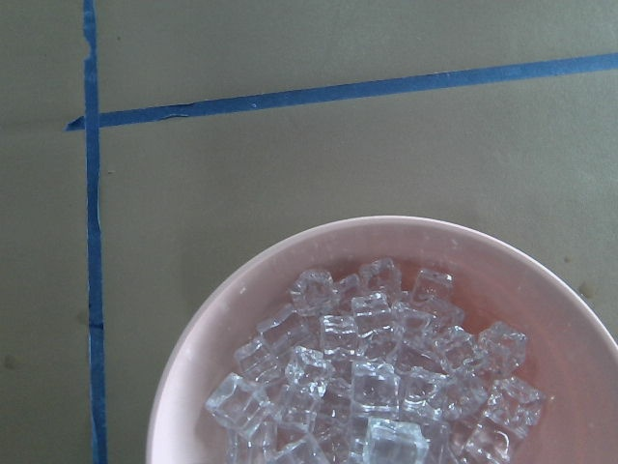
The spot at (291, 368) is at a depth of 9.4 inches.
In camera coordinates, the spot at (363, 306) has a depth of 9.4 inches.
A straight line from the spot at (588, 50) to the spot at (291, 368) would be 10.8 inches long.
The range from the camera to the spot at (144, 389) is 11.5 inches.
